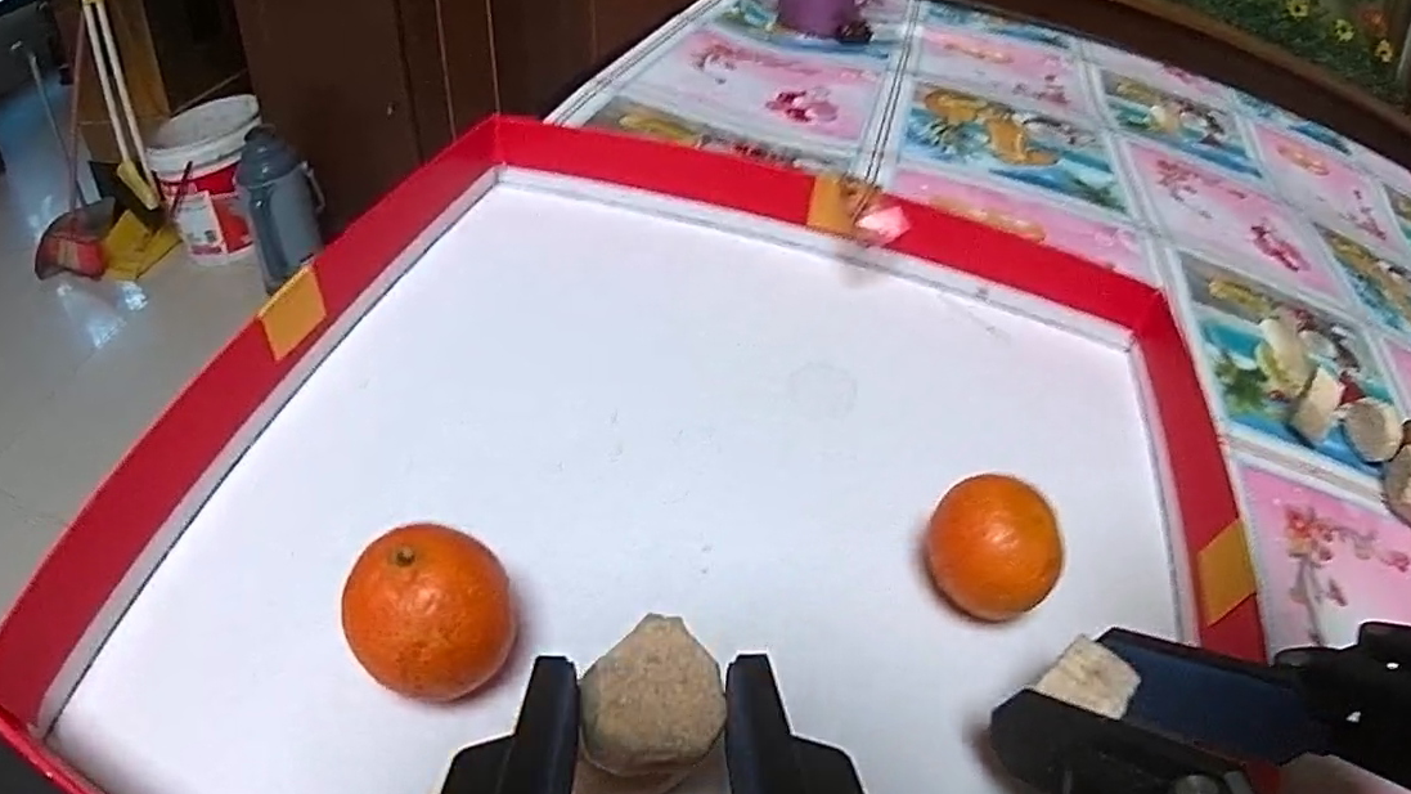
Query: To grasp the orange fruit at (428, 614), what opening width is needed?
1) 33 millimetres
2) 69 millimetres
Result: 1
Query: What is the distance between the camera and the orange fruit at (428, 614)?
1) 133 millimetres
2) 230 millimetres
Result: 1
